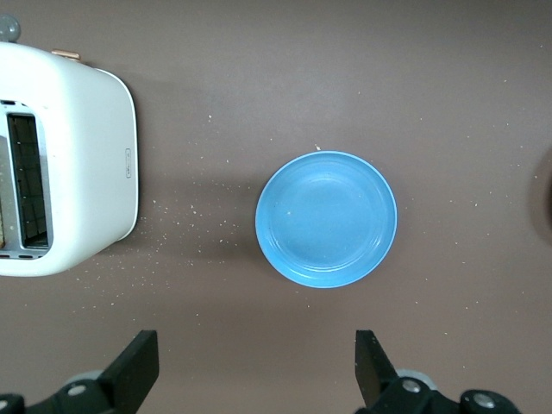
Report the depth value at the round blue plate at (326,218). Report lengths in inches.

Approximately 19.1in.

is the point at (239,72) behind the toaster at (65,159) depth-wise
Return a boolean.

True

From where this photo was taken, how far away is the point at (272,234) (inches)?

About 19.1in from the camera.

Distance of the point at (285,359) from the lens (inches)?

21.5in from the camera.

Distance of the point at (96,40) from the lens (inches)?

Roughly 17.1in.

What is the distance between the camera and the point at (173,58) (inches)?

Around 17.4in.

